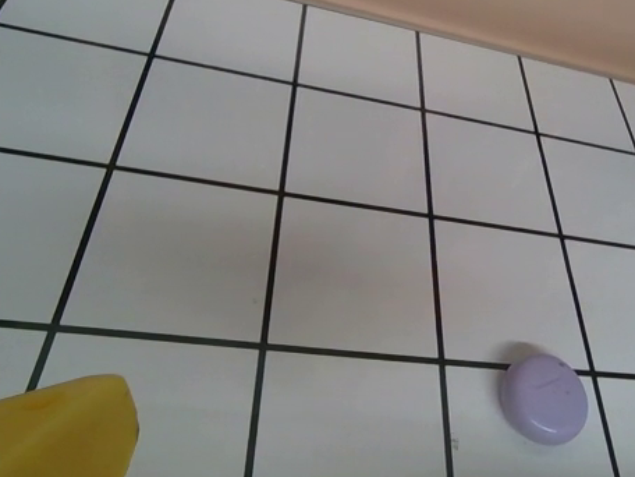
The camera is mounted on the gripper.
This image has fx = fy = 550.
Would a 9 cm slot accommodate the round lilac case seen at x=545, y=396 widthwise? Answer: yep
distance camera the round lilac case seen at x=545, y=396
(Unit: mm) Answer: 297 mm
